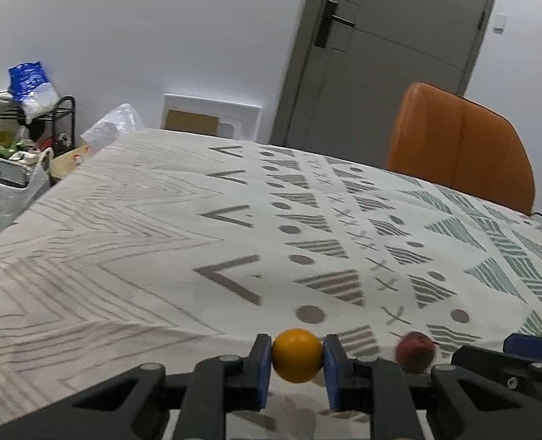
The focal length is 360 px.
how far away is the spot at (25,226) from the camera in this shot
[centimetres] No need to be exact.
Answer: 23 centimetres
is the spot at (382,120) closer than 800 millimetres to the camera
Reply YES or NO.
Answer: NO
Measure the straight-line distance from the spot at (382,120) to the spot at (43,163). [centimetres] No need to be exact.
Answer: 158 centimetres
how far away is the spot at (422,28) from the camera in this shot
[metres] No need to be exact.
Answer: 1.44 metres
